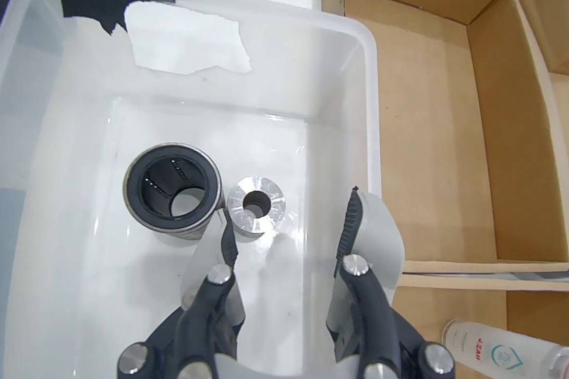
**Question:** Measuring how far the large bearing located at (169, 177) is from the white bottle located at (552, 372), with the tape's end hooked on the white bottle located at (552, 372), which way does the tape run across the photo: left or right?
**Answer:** left

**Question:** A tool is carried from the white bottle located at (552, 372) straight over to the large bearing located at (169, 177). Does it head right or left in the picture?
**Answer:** left

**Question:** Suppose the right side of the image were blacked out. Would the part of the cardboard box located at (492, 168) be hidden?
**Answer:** yes

